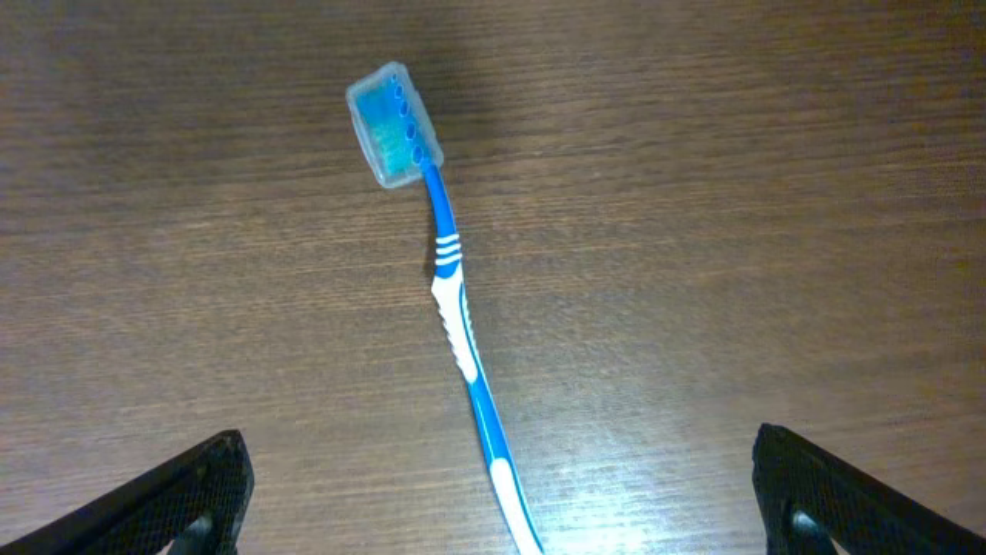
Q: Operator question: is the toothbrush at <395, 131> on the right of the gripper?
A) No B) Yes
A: A) No
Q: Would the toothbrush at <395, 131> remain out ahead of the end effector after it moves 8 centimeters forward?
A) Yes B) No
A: A) Yes
